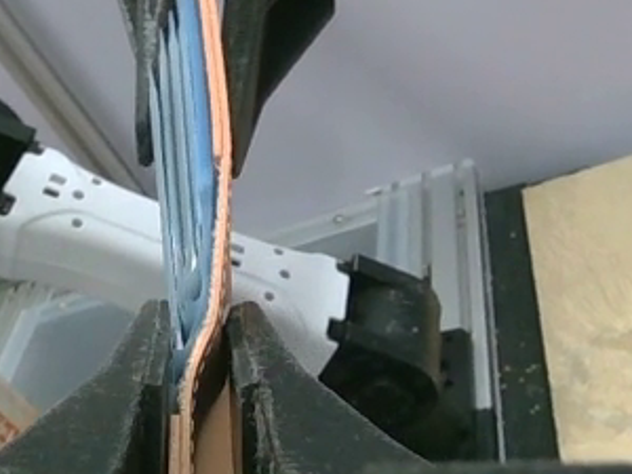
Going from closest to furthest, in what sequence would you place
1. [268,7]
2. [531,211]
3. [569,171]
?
[268,7] → [531,211] → [569,171]

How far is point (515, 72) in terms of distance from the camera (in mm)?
693

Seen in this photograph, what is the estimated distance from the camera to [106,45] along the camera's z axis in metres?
0.701

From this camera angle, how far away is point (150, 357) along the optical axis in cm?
11.2

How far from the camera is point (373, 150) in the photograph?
76.0cm

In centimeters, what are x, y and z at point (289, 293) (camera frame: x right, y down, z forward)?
(-1.5, 3.0, 44.5)

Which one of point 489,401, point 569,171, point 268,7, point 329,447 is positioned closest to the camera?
point 329,447

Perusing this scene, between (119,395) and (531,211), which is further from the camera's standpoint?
(531,211)

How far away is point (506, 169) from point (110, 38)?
0.366 m

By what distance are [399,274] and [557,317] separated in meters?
0.171

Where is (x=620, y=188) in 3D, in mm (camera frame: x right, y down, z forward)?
(231, -38, 666)

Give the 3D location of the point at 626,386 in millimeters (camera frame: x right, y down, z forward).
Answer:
(190, 92, 538)

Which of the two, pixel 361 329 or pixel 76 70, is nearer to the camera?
pixel 361 329

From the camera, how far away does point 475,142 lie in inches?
29.26

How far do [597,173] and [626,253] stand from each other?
0.321 feet

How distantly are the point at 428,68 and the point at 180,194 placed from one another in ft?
1.904

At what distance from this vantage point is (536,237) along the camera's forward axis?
66.8 centimetres

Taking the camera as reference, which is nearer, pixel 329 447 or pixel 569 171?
pixel 329 447

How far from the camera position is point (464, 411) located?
55.6cm

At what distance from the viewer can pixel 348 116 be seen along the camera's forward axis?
2.424 ft

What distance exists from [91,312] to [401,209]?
362 millimetres

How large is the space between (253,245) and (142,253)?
6.5 centimetres

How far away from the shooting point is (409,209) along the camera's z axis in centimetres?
75.2
